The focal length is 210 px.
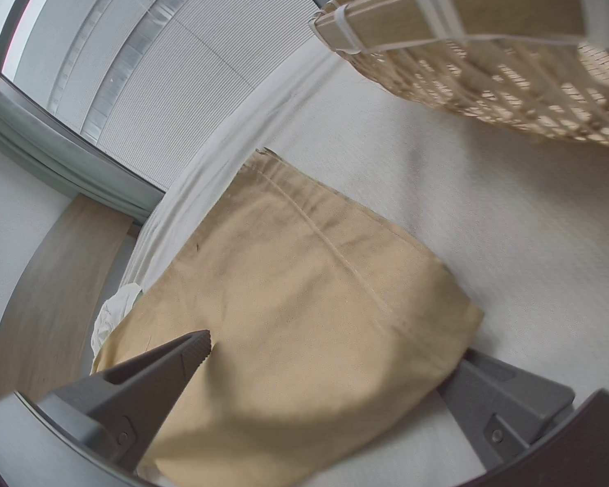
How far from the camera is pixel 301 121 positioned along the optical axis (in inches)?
8.71

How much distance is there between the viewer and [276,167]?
171 millimetres

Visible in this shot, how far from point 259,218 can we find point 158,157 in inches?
48.18

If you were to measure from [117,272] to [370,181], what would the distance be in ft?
4.324

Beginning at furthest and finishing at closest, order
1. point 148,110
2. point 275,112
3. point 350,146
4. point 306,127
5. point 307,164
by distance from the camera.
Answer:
point 148,110, point 275,112, point 306,127, point 307,164, point 350,146

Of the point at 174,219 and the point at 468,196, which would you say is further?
the point at 174,219

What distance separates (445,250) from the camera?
0.240ft

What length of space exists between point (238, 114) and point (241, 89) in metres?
0.405

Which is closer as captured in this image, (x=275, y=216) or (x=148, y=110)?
(x=275, y=216)

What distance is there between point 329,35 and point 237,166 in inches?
10.13

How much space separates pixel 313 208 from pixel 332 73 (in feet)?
0.806

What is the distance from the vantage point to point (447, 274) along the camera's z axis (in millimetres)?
67

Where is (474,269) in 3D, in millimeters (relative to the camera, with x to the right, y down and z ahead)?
(61, 10, 63)

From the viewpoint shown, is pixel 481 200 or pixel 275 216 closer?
pixel 481 200

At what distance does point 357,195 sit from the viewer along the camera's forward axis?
0.117 m

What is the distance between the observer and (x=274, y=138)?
0.823 feet

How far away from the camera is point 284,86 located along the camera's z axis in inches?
14.66

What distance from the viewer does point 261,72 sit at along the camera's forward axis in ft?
2.708

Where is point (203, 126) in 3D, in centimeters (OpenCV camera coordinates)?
(-52.9, -59.5, 94.0)

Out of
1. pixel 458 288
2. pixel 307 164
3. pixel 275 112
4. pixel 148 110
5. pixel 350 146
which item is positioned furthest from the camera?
pixel 148 110

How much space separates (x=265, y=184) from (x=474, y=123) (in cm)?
15.1

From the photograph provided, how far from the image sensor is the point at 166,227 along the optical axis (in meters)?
0.476

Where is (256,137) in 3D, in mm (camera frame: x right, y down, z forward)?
(-75, -164, 303)
